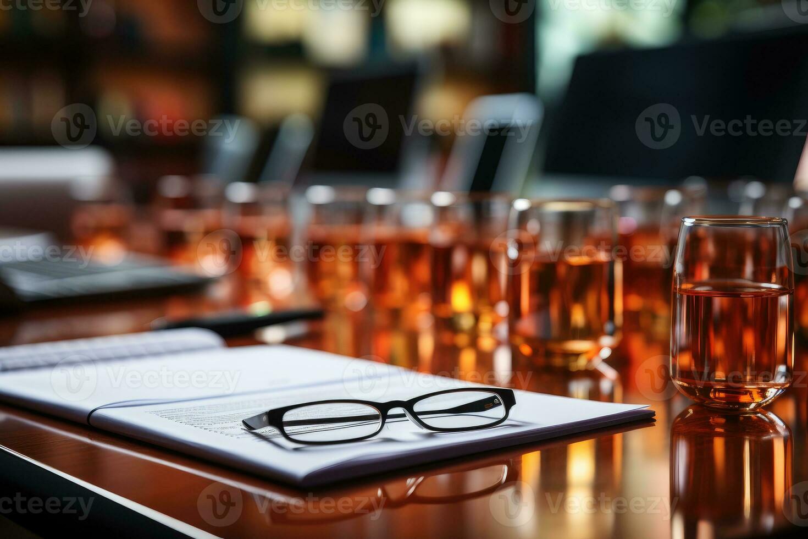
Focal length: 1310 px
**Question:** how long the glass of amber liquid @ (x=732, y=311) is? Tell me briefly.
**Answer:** 0.099 metres end to end.

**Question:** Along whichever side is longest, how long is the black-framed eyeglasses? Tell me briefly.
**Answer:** Around 0.131 metres, longest side.

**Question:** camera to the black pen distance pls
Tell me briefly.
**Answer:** That's 0.963 metres.

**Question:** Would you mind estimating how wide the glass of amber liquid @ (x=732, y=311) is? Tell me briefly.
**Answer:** Looks like 0.061 metres.

